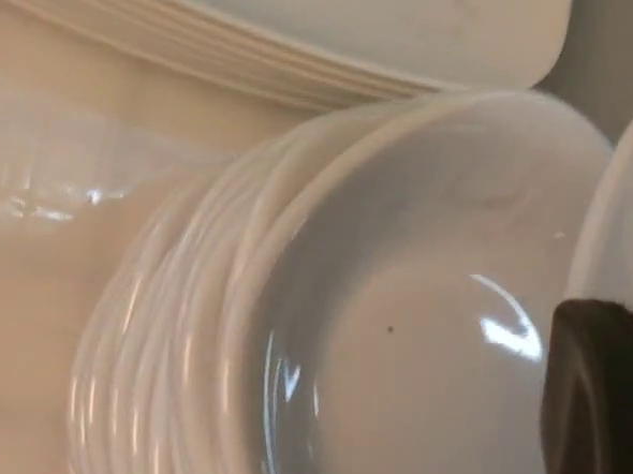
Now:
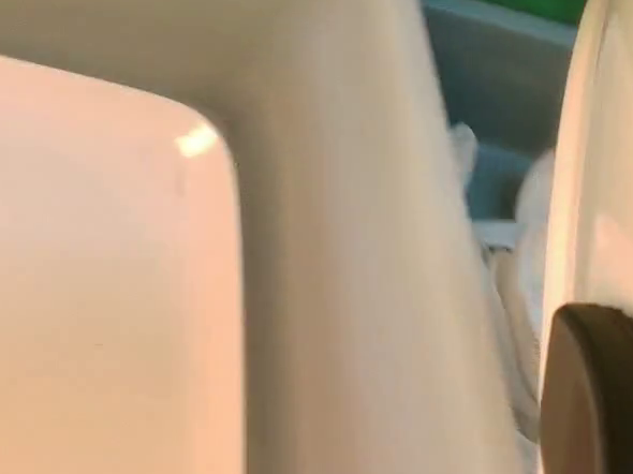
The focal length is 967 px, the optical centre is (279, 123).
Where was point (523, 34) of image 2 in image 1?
out of view
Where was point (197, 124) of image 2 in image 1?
out of view
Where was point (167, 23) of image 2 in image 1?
out of view
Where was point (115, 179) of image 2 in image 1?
out of view
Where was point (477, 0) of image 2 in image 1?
out of view
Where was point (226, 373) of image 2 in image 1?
out of view
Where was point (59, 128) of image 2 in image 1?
out of view
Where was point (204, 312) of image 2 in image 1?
out of view
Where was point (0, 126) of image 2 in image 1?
out of view
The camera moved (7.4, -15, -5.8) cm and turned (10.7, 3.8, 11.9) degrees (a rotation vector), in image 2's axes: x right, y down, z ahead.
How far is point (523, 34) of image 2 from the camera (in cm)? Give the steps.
In image 1: out of view, so can't triangulate
Estimated depth ≈ 52.9 cm
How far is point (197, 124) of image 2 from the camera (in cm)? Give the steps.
In image 1: out of view, so can't triangulate
Estimated depth ≈ 42.5 cm
